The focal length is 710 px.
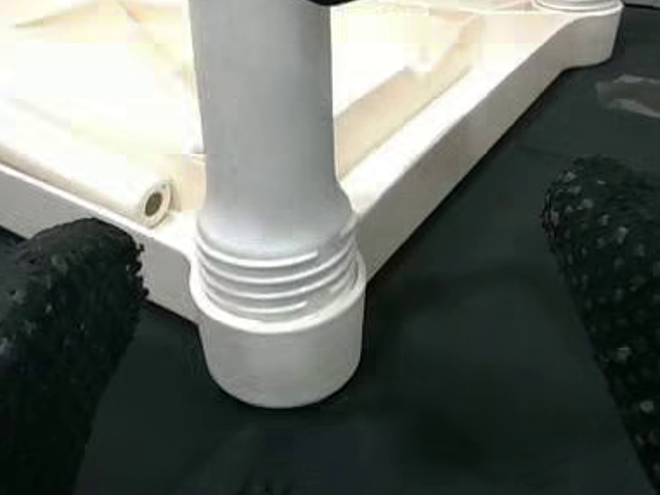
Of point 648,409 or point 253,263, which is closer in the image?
point 648,409

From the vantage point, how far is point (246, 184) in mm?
186

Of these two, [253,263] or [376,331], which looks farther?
[376,331]

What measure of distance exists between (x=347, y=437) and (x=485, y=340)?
0.07 metres

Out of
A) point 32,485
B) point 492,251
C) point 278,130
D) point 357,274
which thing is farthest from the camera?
point 492,251

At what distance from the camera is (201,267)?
210 mm

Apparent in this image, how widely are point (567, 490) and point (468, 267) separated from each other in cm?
10.6

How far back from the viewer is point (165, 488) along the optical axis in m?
0.21

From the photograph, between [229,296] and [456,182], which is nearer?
[229,296]

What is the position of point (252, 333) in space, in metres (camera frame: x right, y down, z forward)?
(-0.023, 0.025, 0.207)

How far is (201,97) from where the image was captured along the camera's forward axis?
0.18 metres

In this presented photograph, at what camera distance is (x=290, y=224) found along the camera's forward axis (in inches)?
7.63

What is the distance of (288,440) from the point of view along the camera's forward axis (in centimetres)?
22.2

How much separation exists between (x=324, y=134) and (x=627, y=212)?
0.11 meters

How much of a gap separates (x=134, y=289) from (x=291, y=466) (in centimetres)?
13.0

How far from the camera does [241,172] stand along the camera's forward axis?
0.18 metres

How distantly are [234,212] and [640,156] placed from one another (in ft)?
0.88

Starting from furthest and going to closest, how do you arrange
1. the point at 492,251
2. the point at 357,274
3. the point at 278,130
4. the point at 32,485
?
the point at 492,251, the point at 357,274, the point at 278,130, the point at 32,485

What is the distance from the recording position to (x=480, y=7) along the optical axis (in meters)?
0.49

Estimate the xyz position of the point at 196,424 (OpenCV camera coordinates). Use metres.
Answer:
(-0.043, 0.056, 0.228)

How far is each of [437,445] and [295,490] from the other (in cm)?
4.5

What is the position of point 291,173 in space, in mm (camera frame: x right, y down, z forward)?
(-10, -20, 185)

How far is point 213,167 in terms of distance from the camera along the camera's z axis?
0.19 m
